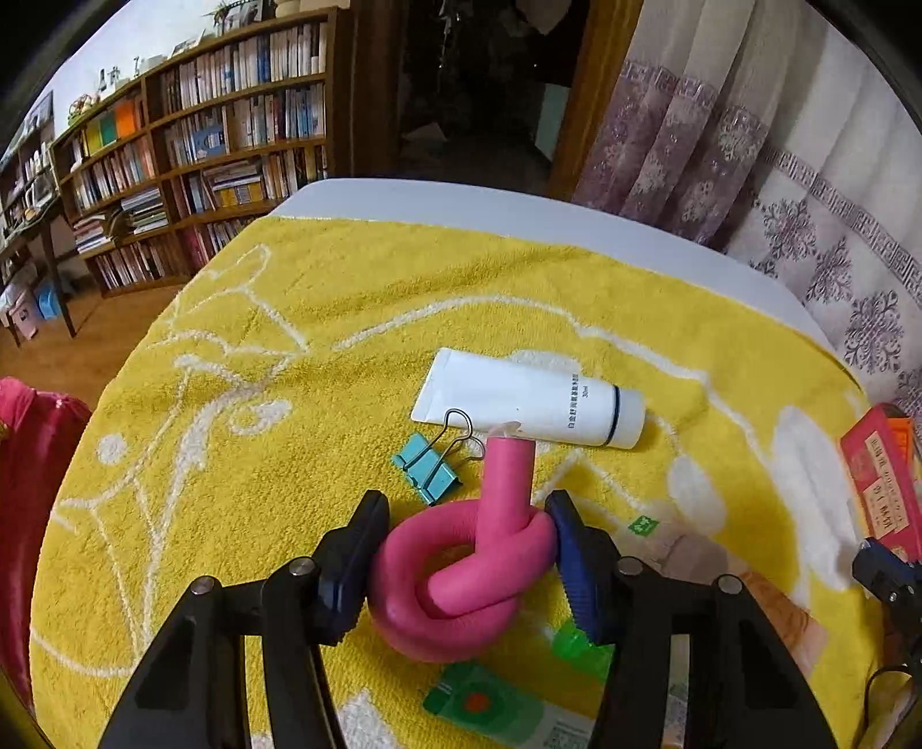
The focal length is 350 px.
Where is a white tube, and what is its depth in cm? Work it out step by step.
Pixel: (536, 404)
Edge pixels: (423, 384), (645, 422)
Apparent size = sqrt((645 - 423)**2 + (422 - 384)**2) = 225 px
Real size ~ 10.2 cm
Distance from the camera = focal length * real size / apparent size = 350 * 10.2 / 225 = 15.9 cm
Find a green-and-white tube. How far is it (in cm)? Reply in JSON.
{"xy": [490, 706], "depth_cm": 8.2}
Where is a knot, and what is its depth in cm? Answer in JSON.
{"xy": [461, 571], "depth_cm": 8.8}
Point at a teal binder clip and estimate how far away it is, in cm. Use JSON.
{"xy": [430, 470], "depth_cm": 13.2}
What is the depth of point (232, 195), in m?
1.006
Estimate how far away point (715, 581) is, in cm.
6.4
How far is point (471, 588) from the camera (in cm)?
8.5
